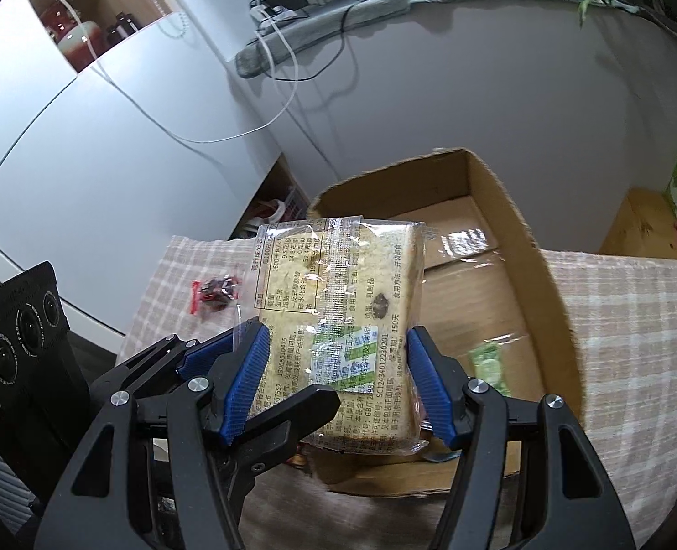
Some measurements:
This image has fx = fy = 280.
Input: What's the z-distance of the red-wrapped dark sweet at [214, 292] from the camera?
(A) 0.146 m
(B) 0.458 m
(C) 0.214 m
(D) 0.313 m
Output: (D) 0.313 m
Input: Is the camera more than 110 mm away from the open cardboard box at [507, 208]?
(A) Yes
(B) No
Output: (A) Yes
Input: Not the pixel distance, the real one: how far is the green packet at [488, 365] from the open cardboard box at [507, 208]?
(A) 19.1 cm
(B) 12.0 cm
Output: (B) 12.0 cm
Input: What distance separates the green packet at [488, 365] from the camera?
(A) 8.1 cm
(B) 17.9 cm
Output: (B) 17.9 cm
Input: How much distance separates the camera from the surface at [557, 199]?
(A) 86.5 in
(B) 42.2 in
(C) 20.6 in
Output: (C) 20.6 in
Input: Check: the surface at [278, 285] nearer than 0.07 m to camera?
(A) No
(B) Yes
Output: (A) No
